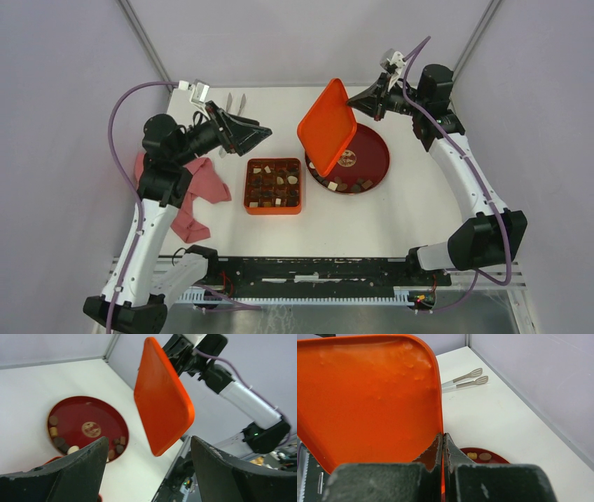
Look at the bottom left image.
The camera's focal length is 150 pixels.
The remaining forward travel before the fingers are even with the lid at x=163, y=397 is 11.1 cm.
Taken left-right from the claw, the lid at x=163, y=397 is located 2.3 cm to the right.
